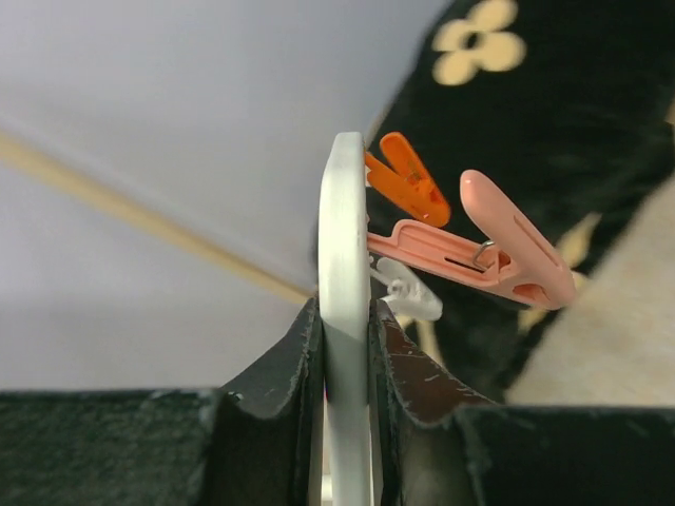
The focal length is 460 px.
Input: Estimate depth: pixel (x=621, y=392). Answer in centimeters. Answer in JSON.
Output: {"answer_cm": 42.4}
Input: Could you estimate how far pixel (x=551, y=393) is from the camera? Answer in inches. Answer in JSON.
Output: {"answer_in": 18.4}
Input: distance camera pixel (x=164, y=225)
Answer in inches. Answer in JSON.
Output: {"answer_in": 22.2}
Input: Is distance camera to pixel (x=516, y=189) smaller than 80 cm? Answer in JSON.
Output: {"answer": true}
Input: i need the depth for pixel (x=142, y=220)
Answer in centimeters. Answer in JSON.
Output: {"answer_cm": 54.4}
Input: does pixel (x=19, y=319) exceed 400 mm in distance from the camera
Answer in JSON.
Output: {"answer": true}
